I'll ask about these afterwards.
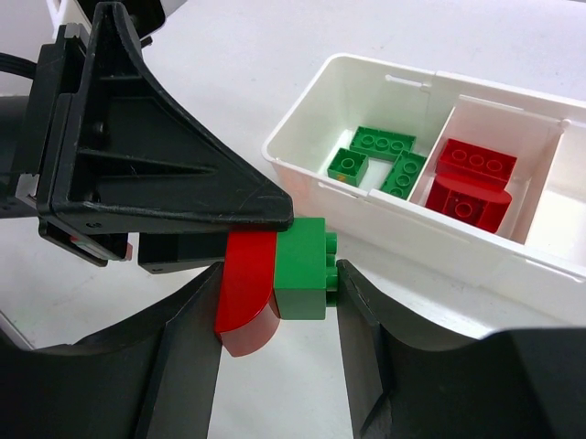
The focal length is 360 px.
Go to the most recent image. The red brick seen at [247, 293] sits 24mm from the gripper's fingertips.
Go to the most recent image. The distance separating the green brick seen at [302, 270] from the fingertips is 20mm.
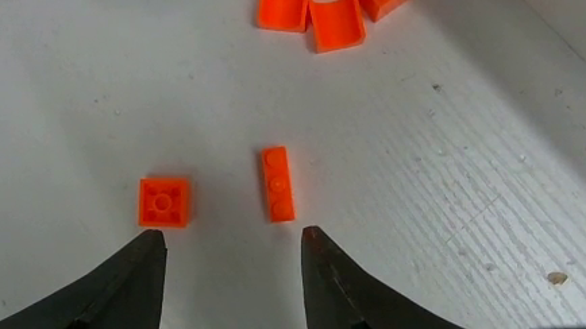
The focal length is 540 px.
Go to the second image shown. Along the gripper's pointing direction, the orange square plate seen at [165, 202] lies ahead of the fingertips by 25mm.
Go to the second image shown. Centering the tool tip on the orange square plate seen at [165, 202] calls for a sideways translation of 23mm to the left.
